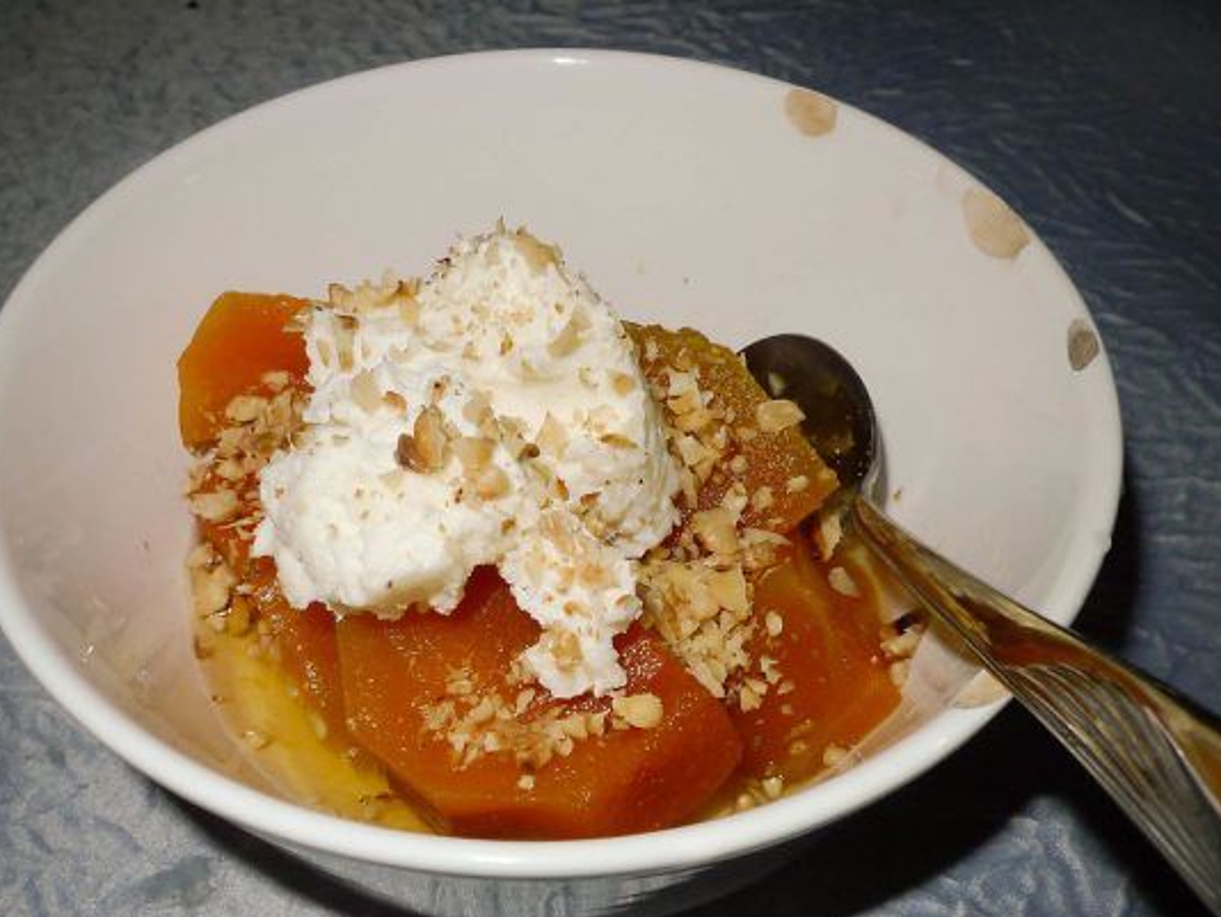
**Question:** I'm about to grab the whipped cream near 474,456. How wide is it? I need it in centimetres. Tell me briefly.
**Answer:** 5.8 cm wide.

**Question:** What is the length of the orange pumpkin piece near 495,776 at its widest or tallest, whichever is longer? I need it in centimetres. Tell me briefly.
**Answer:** Maybe 5.1 cm.

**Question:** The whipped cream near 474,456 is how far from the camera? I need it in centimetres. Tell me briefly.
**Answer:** About 22.2 cm from the camera.

